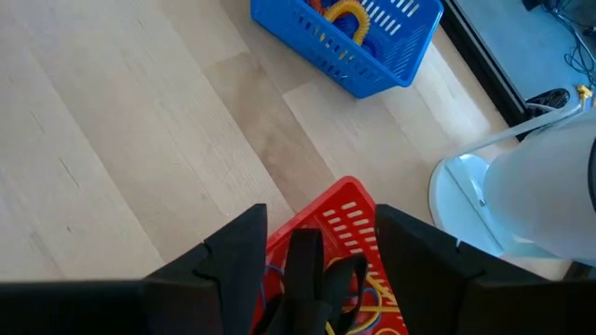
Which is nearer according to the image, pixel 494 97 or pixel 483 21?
pixel 494 97

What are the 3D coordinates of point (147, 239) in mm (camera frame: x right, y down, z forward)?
(-96, 47, 194)

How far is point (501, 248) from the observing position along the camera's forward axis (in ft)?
0.94

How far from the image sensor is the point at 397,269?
88 mm

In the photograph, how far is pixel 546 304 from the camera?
43 millimetres

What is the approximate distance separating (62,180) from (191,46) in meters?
0.13

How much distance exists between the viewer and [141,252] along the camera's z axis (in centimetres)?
19.0

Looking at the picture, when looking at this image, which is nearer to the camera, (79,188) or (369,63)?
(79,188)

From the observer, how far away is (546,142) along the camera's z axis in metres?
0.20

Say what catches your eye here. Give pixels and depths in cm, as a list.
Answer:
- red basket [349,223]: 21.6 cm

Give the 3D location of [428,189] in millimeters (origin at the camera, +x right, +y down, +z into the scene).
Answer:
(126, 22, 288)

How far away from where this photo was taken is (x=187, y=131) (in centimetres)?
22.1

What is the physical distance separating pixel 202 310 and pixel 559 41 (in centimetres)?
298.6

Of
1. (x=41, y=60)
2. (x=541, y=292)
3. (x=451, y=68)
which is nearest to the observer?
(x=541, y=292)

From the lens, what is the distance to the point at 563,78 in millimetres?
2052

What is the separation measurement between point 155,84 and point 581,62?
3019mm

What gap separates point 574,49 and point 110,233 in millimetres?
3080

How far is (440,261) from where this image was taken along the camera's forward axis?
6.8 cm
